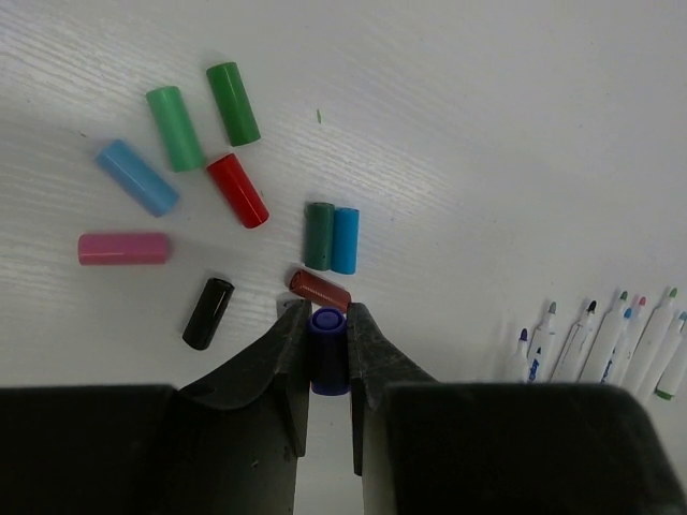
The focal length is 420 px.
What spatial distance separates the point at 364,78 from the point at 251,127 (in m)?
0.058

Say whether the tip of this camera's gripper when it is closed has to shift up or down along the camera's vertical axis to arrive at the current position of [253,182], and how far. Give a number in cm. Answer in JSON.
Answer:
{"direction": "up", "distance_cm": 5.1}

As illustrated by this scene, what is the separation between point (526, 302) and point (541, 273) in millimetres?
21

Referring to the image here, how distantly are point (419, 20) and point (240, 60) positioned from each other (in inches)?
3.31

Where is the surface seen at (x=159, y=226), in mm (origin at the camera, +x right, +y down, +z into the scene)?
(-76, -15, 169)

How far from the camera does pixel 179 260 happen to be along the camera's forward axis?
0.176m

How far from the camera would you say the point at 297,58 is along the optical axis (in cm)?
17.3

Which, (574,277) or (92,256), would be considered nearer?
(92,256)

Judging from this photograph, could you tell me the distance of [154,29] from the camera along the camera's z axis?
150 mm

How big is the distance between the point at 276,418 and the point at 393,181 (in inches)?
6.07

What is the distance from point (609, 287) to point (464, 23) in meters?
0.212

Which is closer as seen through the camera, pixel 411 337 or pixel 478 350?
pixel 411 337

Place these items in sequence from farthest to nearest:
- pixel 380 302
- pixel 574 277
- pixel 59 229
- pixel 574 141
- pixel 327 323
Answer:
pixel 574 277
pixel 574 141
pixel 380 302
pixel 59 229
pixel 327 323

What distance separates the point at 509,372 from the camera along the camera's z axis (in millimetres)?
281

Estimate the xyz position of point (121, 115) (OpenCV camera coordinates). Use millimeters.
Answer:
(-83, -55, 153)

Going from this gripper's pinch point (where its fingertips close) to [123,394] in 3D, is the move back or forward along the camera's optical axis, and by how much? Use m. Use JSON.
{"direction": "back", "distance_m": 0.116}

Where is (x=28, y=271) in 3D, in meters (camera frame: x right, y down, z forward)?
(-0.119, 0.003, 0.155)

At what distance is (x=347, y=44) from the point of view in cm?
17.9

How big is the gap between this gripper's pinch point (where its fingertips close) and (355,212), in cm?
6.1

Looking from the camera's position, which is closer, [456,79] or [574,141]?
[456,79]

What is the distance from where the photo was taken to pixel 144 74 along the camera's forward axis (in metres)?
0.153

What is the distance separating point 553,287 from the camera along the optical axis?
0.275m

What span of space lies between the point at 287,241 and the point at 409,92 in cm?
9.1

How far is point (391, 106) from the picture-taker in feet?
0.640

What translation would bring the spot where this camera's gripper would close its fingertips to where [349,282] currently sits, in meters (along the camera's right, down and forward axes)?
(0.007, -0.007, 0.063)

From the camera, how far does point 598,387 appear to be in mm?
34

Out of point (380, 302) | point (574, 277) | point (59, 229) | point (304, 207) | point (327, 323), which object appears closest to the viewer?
point (327, 323)
